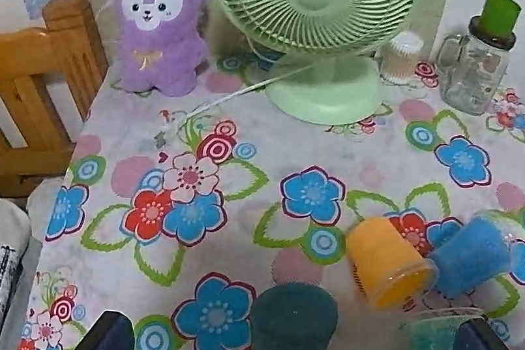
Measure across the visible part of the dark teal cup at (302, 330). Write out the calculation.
Actual span: about 6.0 cm
Endpoints: (251, 330), (335, 330)
Apparent span = 335 - 251 = 84 px
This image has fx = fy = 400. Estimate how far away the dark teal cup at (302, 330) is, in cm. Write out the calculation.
Depth = focal length * actual span / apparent span = 400 * 6.0 / 84 = 28.6 cm
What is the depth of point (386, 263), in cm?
35.3
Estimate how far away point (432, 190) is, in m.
0.48
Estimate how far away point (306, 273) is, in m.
0.41
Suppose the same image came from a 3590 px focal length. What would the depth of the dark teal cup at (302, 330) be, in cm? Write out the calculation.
Depth = focal length * actual span / apparent span = 3590 * 6.0 / 84 = 256.4 cm
